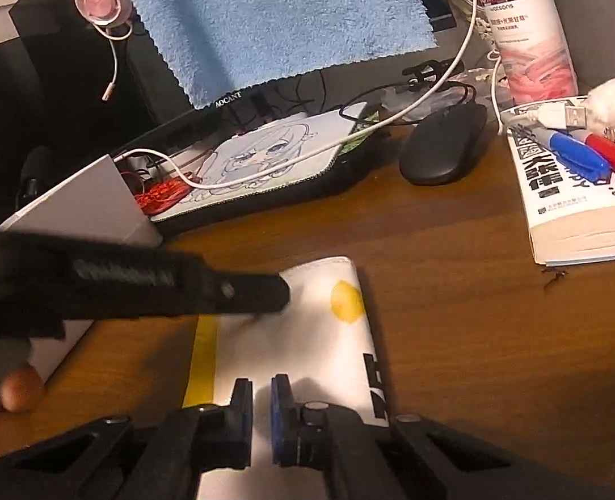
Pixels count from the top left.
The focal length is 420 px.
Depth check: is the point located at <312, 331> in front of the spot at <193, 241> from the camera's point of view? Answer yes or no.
yes
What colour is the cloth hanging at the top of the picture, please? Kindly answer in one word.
Blue
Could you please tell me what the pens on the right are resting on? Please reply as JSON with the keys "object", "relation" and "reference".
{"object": "pens", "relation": "on", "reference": "book"}
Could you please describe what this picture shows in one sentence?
A dark gripper reaches over a cluttered wooden desk with a computer mouse, a drawing of a character, cables, pens and a hanging cloth.
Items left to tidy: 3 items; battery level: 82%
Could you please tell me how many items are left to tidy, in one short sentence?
There are 3 items left to tidy.
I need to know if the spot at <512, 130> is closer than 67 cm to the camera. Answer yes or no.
yes
